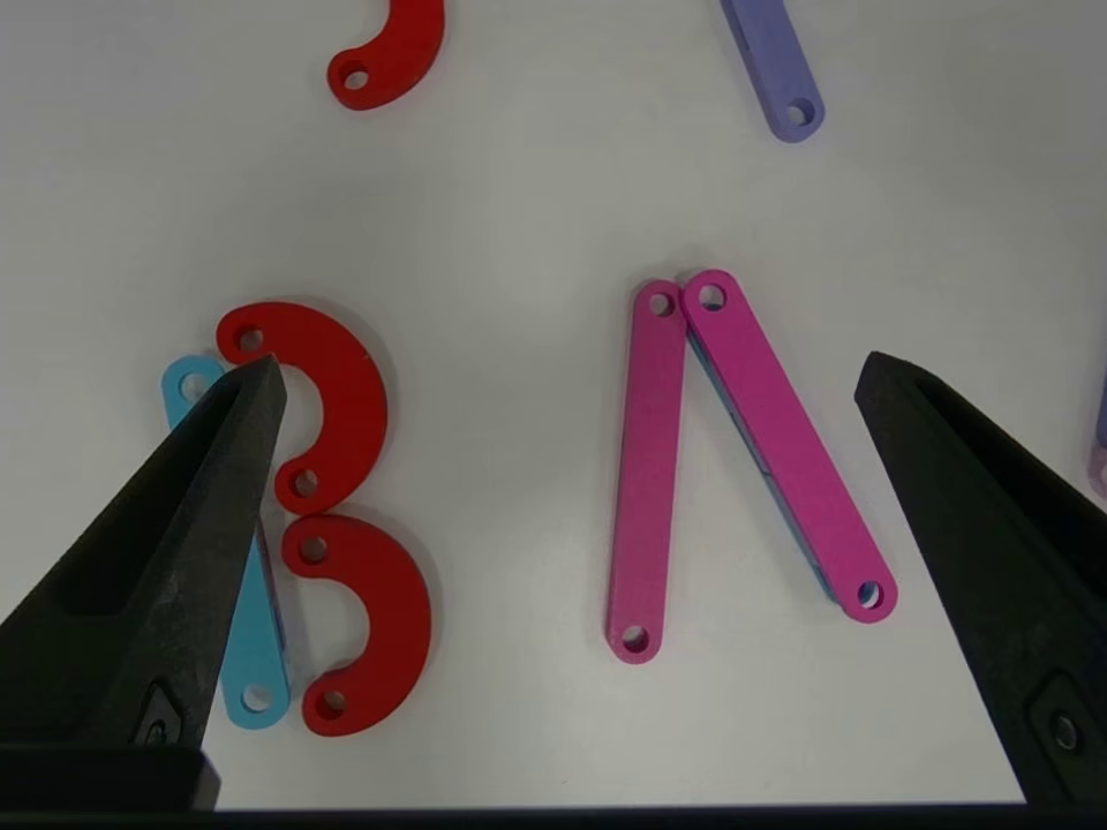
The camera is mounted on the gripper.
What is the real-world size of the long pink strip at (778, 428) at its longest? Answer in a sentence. It's 130 mm long.
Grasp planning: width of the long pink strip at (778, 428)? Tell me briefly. Roughly 20 mm.
